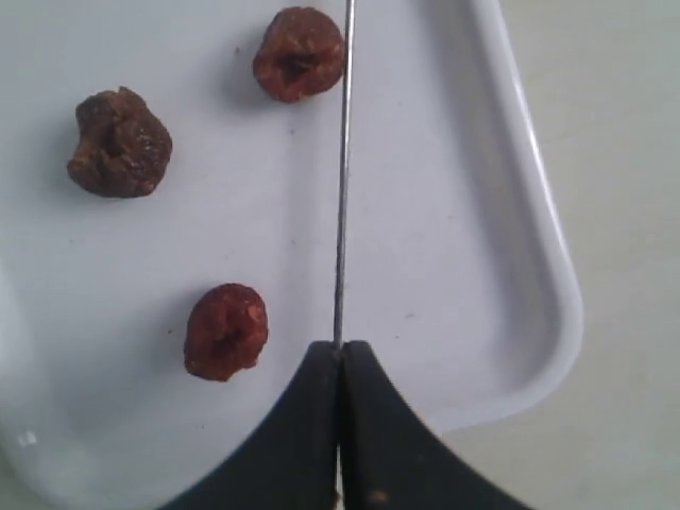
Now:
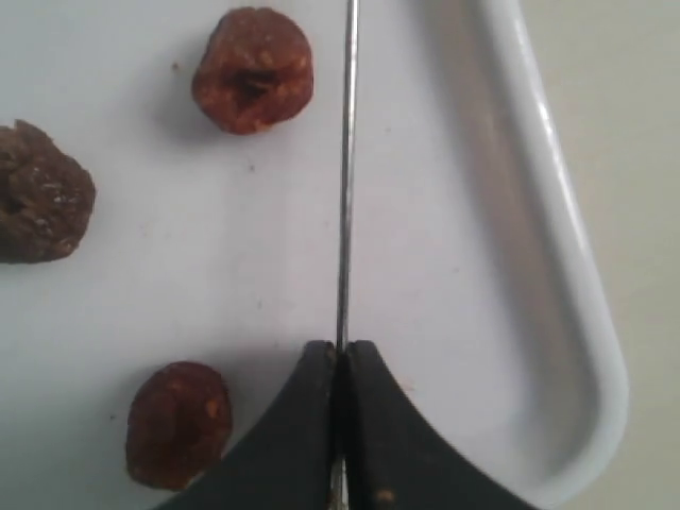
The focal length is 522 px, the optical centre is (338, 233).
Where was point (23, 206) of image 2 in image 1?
[123, 151]
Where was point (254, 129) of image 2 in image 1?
[297, 98]
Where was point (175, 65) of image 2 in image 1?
[237, 49]
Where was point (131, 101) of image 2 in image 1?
[201, 76]
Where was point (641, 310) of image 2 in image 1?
[598, 259]
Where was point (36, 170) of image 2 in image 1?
[135, 124]
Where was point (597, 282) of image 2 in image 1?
[560, 231]
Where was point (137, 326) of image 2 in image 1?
[195, 256]
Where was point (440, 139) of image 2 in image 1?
[442, 115]
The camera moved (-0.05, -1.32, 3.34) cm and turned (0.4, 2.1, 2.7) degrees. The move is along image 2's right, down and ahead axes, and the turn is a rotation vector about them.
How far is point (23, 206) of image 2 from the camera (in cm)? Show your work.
In image 1: (123, 151)
Lens distortion: small
Corrected for the turn = (123, 151) rotated by (-0.4, -2.1, -2.7) degrees = (97, 164)
Parallax in x = 97 − 23 = 74 px
Pixels from centre = 97 − 338 = -241 px
Depth = (focal length × move right − pixels from centre × move ahead) / parallax = (522 × (-0.05) − (-241) × 3.34) / 74 = (-26.1 − (-804.94)) / 74 = 778.84 / 74 = 10.5 cm
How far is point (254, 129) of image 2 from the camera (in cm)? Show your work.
In image 1: (297, 98)
Lens distortion: small
Corrected for the turn = (297, 98) rotated by (-0.4, -2.1, -2.7) degrees = (272, 104)
Parallax in y = 104 − 129 = -25 px
Pixels from centre = 104 − 233 = -129 px
Depth = (focal length × move down − pixels from centre × move ahead) / parallax = (522 × (-1.32) − (-129) × 3.34) / (-25) = (-689.04 − (-430.86)) / (-25) = -258.18 / (-25) = 10.3 cm
